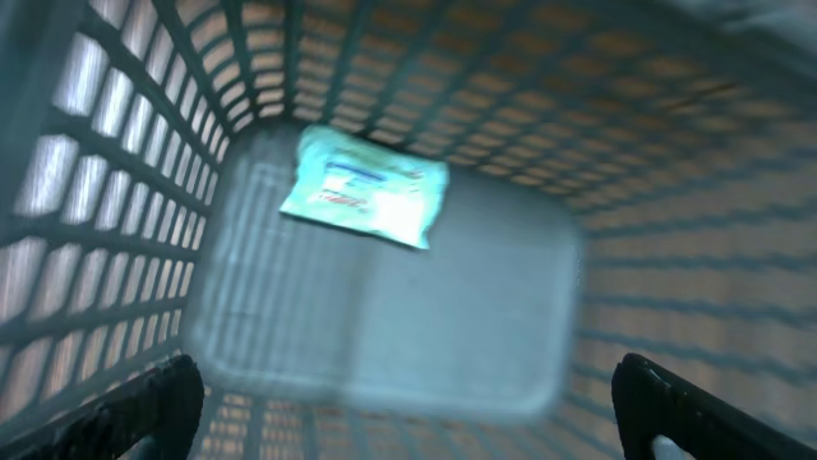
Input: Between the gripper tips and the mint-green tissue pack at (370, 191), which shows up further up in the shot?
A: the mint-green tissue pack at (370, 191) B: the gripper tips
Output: A
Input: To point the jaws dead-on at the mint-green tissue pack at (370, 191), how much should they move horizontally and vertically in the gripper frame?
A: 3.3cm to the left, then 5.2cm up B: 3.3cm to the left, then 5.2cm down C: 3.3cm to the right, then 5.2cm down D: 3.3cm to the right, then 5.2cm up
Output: B
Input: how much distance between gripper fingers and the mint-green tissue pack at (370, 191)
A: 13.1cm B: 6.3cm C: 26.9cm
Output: C
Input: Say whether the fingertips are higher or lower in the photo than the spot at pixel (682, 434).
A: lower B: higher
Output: B
